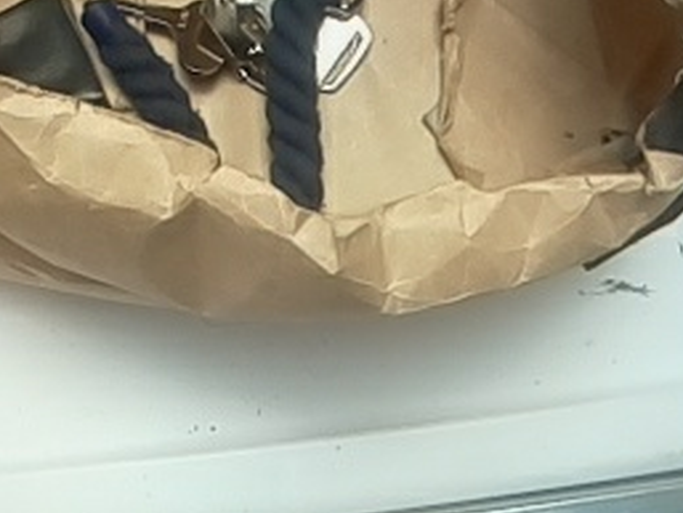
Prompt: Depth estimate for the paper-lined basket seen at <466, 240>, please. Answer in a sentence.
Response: It's 203mm away.

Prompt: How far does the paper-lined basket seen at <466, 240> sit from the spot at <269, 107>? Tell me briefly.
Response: Close to 111mm.

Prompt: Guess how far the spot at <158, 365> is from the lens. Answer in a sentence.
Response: It's 285mm away.

